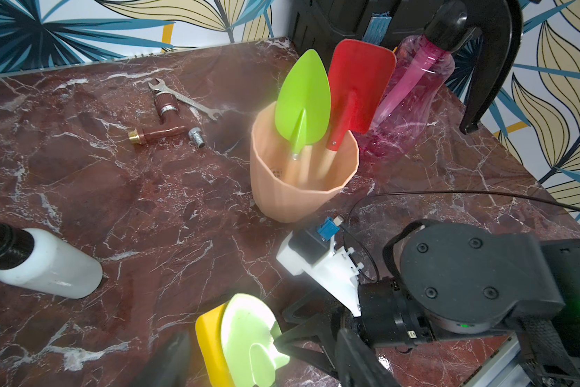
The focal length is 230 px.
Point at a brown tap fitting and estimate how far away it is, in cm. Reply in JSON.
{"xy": [173, 126], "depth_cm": 39.0}
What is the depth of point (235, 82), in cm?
48.8
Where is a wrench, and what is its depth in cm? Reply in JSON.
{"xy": [217, 113], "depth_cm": 44.3}
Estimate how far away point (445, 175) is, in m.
0.48
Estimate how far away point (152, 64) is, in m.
0.47
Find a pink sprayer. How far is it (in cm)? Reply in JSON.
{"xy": [425, 63], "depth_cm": 31.9}
